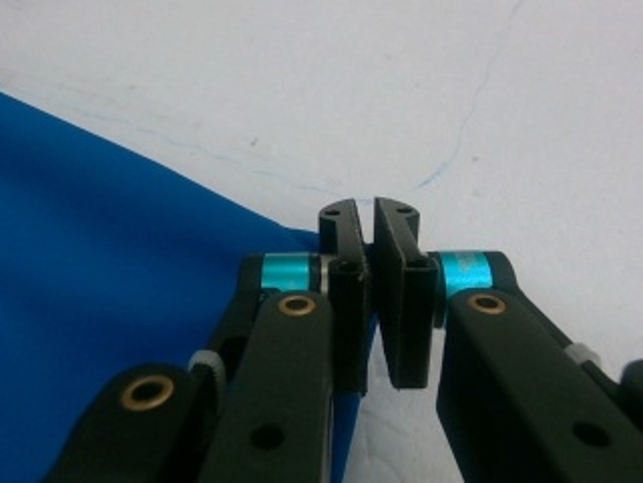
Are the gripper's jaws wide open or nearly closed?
Nearly closed
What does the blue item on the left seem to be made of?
Fabric
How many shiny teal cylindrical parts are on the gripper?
There are two shiny teal cylindrical parts.
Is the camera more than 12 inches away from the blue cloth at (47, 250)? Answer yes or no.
No.
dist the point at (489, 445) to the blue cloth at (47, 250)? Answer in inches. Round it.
6 inches.
